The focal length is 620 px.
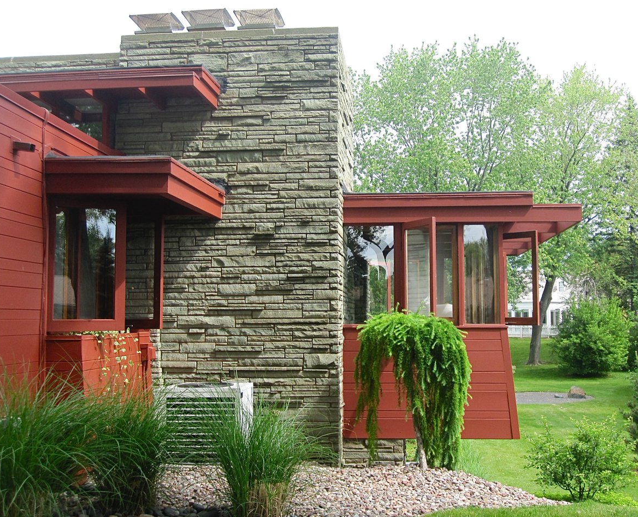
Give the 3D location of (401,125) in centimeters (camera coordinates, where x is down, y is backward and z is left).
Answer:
(-468, -2165, -291)

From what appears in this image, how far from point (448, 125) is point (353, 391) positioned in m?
15.8

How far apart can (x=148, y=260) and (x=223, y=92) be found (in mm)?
2079

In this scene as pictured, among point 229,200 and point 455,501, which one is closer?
point 455,501

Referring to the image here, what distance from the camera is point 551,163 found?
20515mm

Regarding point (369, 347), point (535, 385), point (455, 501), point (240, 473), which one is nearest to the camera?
point (240, 473)

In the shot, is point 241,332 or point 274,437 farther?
point 241,332

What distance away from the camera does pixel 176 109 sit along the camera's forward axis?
23.2 feet

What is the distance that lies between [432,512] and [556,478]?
4028 millimetres

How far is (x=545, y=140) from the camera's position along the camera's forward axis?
21.9 meters

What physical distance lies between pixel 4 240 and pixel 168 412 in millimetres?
1893

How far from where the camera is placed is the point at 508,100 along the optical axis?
20.7m

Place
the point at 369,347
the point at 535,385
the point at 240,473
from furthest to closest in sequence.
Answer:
the point at 535,385
the point at 369,347
the point at 240,473

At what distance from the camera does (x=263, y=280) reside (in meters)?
6.76

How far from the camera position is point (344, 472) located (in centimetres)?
630

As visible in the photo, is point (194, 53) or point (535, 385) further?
point (535, 385)

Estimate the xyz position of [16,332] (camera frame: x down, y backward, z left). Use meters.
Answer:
(0.58, -4.90, 2.41)

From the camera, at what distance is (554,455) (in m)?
8.14

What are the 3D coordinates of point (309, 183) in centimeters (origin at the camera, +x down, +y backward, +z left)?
(-83, -682, 10)

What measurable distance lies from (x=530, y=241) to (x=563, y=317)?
1315 centimetres

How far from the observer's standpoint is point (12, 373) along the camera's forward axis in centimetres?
482

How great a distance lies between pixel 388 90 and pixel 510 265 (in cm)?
753

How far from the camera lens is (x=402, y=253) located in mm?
7747
